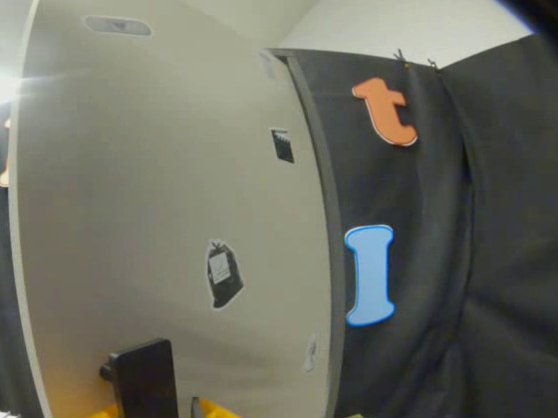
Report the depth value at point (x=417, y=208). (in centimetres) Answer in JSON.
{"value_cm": 91.1}

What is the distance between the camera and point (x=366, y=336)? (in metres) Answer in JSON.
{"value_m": 0.853}

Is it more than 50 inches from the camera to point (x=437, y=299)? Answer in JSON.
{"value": false}

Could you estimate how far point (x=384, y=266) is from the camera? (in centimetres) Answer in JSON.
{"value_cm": 87.8}

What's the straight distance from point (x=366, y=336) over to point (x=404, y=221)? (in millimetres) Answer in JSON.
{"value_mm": 383}

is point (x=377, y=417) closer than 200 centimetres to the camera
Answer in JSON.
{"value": true}

